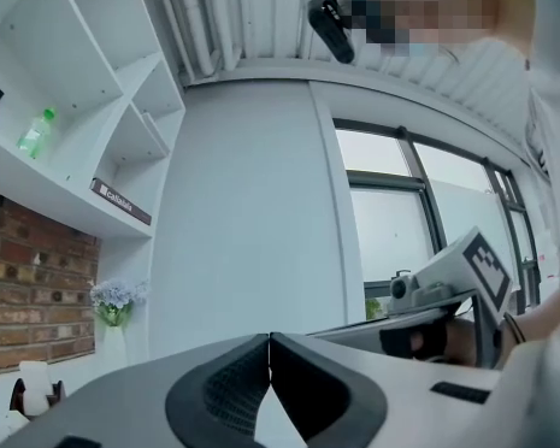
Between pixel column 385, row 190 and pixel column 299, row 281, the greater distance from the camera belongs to pixel column 385, row 190.
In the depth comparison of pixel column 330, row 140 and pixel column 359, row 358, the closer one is pixel column 359, row 358.
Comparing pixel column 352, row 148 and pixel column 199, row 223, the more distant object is pixel column 352, row 148.
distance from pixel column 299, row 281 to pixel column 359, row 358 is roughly 76.3 centimeters
